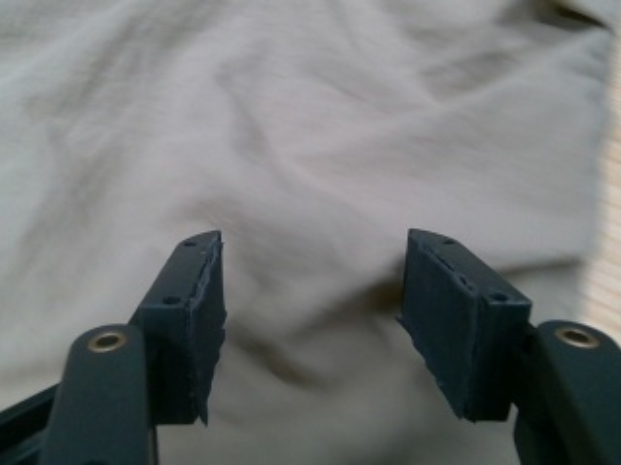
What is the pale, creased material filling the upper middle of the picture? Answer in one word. Fabric
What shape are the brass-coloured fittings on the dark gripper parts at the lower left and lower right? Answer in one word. Round
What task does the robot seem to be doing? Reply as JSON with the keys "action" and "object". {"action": "manipulating", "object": "cloth"}
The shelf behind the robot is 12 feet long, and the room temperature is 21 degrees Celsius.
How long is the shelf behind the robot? The shelf behind the robot is 12 feet long.
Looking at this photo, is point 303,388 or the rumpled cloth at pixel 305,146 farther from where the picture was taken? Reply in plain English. Looking at point 303,388 and the rumpled cloth at pixel 305,146, the one further back is the rumpled cloth at pixel 305,146.
